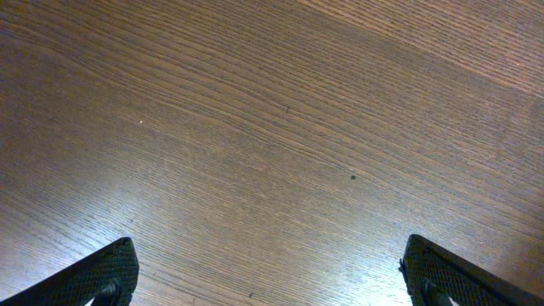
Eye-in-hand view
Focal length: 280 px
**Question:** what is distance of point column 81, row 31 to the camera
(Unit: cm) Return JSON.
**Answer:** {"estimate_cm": 21.6}

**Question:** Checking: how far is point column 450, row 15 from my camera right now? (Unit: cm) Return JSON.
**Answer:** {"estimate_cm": 19.7}

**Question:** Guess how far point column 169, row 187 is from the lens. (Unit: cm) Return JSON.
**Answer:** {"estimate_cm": 23.7}

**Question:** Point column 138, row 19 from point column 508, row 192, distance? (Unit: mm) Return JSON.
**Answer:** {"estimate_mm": 322}

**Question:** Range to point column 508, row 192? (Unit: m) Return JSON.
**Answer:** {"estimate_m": 0.218}

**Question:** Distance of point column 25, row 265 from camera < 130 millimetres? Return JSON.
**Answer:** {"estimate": false}

